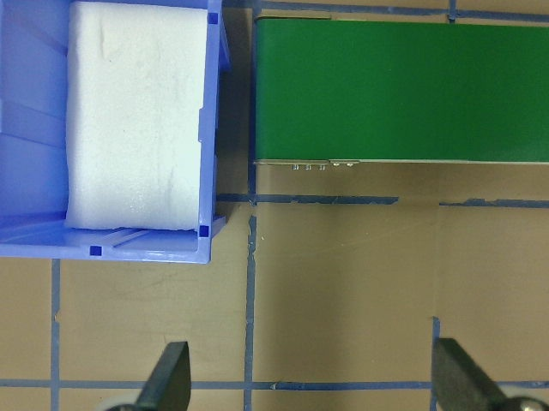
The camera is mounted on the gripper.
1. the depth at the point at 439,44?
~42.5 centimeters.
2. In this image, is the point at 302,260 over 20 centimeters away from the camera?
Yes.
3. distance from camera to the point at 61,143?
~44.5 centimeters.
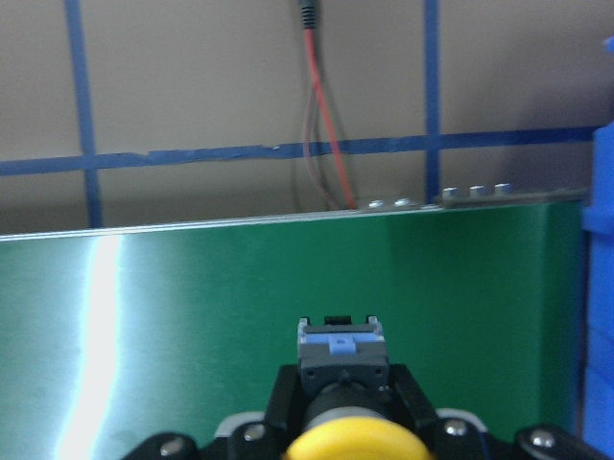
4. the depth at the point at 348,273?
~24.8 centimeters.
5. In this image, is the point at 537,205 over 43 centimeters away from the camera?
No.
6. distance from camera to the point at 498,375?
~25.5 centimeters.
